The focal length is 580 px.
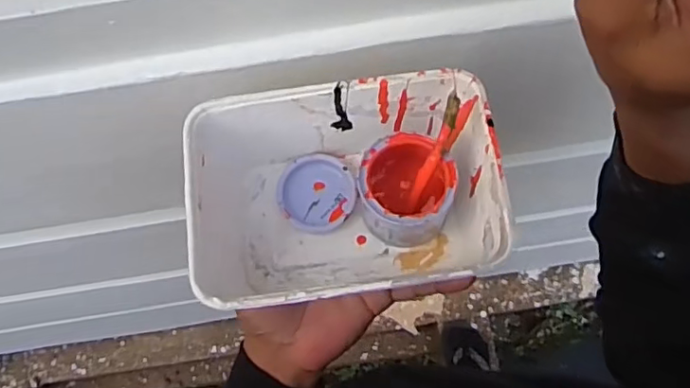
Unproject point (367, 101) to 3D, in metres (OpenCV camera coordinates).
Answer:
(0.013, -0.056, 0.352)

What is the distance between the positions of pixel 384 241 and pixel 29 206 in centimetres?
117.1

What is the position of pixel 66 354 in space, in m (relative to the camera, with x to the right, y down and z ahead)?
(-0.766, 0.442, 1.605)

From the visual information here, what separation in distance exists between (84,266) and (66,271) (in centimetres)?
4.6

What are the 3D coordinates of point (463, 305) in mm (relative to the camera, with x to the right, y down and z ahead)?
(310, 293, 1532)

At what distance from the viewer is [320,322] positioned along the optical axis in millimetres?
398

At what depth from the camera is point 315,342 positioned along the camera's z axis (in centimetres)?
40.1

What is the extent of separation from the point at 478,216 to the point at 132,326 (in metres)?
1.547

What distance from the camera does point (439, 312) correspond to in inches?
60.62

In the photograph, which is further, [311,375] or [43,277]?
[43,277]

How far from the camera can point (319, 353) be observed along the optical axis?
1.324ft

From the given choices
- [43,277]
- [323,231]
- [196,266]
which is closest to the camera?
[196,266]

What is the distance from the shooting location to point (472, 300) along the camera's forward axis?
1535 millimetres

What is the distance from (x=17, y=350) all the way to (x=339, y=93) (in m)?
1.625

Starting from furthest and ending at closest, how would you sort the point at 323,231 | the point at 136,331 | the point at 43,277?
the point at 136,331 → the point at 43,277 → the point at 323,231

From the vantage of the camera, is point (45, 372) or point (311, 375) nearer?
point (311, 375)

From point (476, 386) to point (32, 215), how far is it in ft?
3.904

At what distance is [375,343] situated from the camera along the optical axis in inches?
65.84

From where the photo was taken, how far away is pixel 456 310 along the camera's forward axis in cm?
153.2

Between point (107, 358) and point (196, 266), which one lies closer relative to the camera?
point (196, 266)

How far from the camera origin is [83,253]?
157.8cm

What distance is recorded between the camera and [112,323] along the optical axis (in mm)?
1659

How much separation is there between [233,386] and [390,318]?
3.764ft
